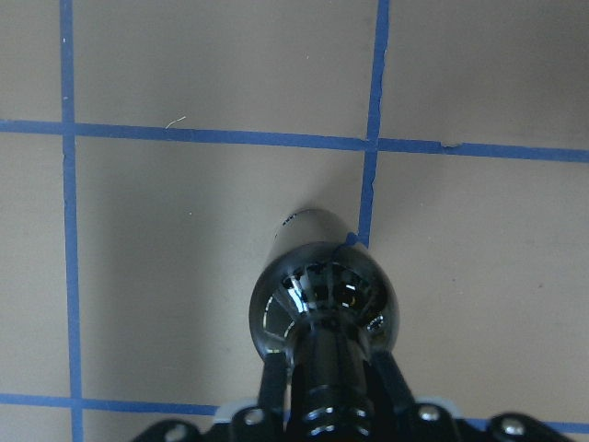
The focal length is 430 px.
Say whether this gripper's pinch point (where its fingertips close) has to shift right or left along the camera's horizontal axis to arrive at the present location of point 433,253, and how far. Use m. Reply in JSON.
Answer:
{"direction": "right", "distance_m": 0.099}

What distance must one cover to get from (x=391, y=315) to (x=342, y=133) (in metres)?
0.180

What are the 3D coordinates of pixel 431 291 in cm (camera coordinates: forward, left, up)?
(35.7, -11.0, -6.2)

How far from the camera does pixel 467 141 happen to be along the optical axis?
0.336 m

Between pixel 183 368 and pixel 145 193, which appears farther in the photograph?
pixel 183 368

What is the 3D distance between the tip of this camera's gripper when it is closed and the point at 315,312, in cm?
3.0

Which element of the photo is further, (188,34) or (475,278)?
(475,278)

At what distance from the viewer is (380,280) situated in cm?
19.9

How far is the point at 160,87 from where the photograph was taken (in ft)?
1.084

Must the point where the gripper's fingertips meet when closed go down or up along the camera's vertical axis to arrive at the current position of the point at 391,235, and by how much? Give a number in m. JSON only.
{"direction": "up", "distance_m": 0.046}

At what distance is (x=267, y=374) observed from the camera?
0.447ft

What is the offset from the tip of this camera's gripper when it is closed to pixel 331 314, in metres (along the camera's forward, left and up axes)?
(0.019, -0.002, 0.020)

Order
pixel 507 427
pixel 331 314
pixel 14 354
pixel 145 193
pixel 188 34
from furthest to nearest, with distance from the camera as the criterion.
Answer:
1. pixel 14 354
2. pixel 145 193
3. pixel 188 34
4. pixel 331 314
5. pixel 507 427

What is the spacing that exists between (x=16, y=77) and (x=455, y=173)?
13.94 inches

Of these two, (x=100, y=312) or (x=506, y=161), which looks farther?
(x=100, y=312)

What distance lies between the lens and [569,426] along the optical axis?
0.379 meters

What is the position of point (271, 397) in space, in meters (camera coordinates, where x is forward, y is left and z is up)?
(0.121, 0.008, -0.051)

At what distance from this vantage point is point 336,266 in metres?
0.195

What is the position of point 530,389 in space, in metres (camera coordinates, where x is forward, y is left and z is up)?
(0.372, -0.203, -0.150)

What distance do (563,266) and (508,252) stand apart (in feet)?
0.160

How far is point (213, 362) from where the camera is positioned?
1.213ft

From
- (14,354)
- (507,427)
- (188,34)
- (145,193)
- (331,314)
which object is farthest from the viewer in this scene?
(14,354)

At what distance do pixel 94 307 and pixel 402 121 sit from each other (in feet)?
0.980

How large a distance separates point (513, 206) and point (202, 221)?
0.253 metres

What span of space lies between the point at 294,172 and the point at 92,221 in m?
0.171

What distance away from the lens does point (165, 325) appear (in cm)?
36.4

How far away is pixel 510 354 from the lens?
1.204ft
